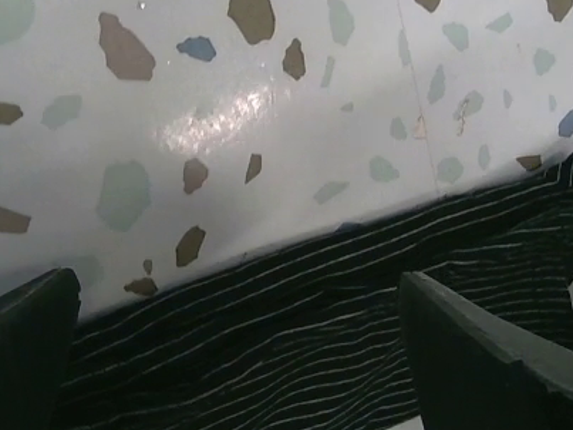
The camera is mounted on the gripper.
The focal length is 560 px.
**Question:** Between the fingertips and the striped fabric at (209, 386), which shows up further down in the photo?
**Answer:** The striped fabric at (209, 386).

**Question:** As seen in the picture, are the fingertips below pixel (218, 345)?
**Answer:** No.

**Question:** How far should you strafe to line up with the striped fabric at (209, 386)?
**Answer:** Left 1.2 centimetres.

